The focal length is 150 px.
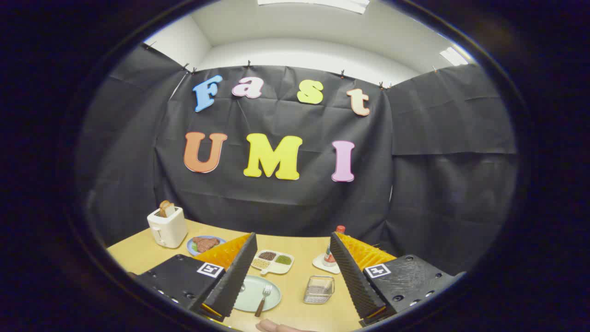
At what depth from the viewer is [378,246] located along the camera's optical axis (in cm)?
87.5

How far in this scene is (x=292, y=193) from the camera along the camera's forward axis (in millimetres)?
894

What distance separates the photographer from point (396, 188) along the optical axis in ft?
2.885

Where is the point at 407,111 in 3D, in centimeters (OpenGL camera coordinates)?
(81.9, 50.0, -80.7)

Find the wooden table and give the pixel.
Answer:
(302, 258)

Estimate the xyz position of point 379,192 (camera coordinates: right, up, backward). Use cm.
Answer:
(56.6, -18.6, -92.6)

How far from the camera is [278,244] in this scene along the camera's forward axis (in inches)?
26.23

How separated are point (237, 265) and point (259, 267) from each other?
51.1 cm

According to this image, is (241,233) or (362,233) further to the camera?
(362,233)

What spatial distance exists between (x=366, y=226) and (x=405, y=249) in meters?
0.380

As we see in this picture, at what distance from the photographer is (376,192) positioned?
36.59 inches

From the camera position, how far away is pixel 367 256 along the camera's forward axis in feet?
0.277

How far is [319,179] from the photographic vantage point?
3.032ft

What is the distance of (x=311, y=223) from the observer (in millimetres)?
897

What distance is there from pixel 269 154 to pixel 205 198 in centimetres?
53.0

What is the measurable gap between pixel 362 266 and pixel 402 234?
1.006 meters

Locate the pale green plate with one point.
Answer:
[275,293]

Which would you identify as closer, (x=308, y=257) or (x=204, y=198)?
(x=308, y=257)
